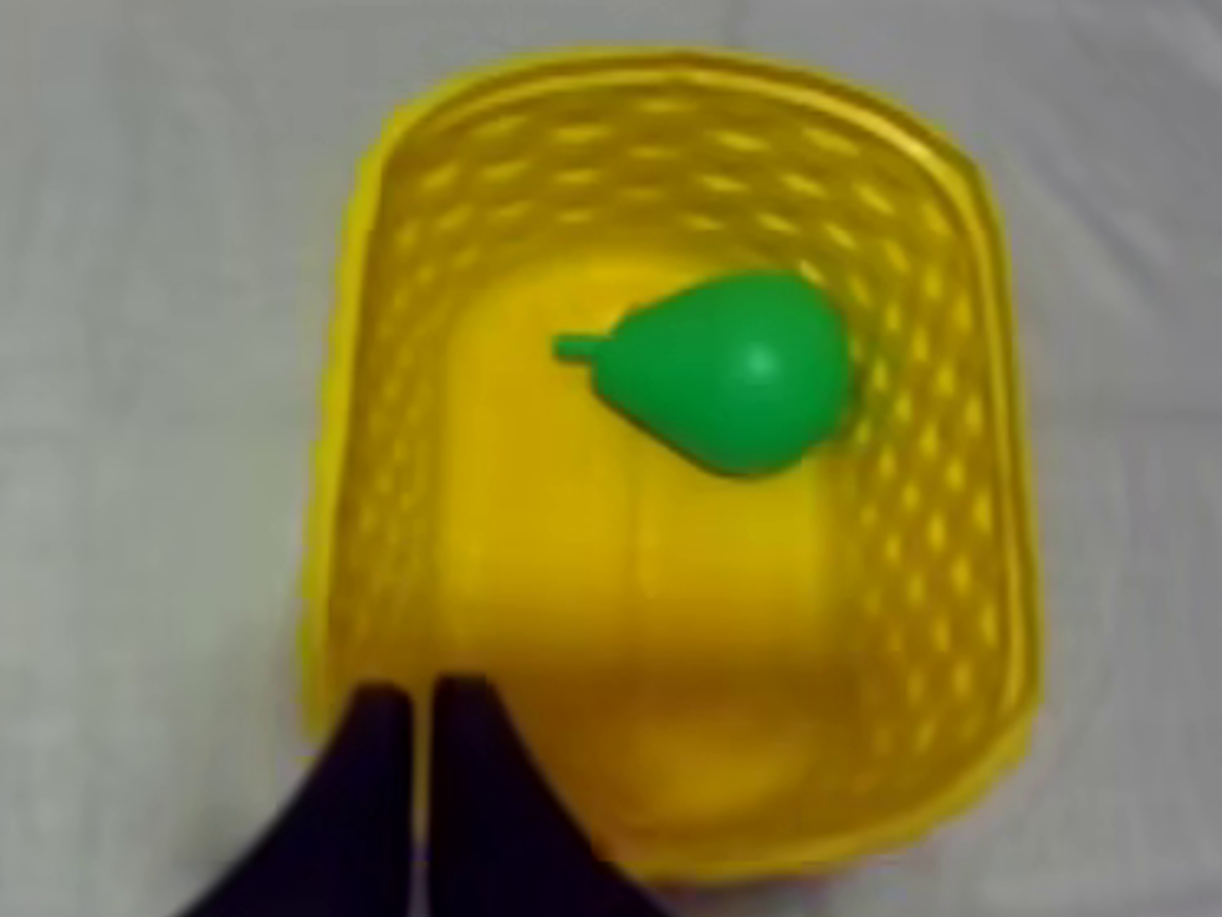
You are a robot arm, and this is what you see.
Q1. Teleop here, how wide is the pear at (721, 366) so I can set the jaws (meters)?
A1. 0.070 metres

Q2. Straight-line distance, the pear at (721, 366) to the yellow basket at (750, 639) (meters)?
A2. 0.086 metres

